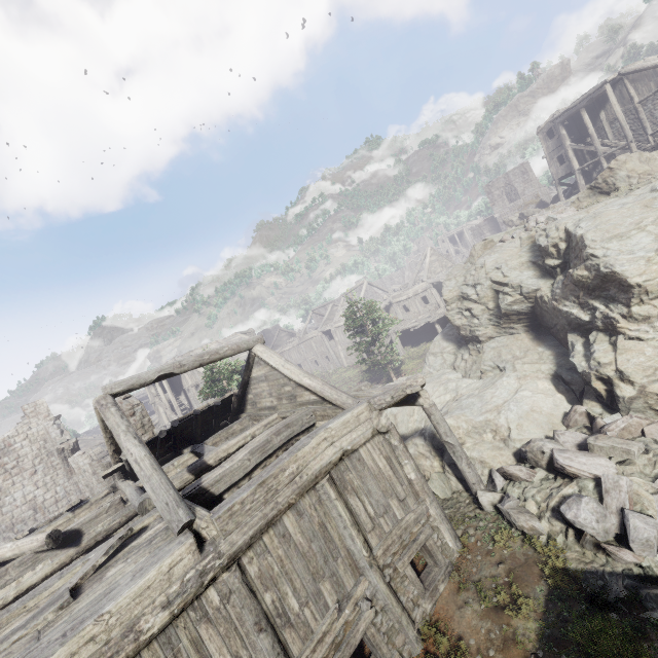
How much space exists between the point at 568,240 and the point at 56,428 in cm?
2944

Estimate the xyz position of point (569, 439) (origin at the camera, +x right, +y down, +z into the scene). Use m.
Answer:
(6.75, 3.11, 9.25)

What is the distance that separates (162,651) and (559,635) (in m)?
7.05

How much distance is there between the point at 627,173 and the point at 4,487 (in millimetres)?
38203

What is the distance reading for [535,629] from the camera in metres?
6.52

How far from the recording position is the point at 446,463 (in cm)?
1166

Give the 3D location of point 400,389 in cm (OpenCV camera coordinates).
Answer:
(201, 169, 923)

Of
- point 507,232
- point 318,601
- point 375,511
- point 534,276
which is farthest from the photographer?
point 507,232

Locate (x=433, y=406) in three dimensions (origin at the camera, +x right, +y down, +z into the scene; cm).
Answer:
(314, 233, 989)

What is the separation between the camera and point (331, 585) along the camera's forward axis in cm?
663

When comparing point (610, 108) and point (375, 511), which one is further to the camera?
point (610, 108)

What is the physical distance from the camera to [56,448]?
20703 mm

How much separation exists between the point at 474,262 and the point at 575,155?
87.3 feet

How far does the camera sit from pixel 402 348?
110ft

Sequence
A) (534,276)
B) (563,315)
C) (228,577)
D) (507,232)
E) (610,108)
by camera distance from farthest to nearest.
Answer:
(610,108) > (507,232) > (534,276) > (563,315) > (228,577)

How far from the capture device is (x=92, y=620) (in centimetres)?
454

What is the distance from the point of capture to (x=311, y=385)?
965cm

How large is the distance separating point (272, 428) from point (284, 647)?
187 inches

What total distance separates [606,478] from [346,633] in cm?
658

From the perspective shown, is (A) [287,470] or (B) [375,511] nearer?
(A) [287,470]

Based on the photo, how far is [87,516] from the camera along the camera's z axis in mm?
9609

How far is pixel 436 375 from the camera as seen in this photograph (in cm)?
1839

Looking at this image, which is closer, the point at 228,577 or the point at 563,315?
the point at 228,577
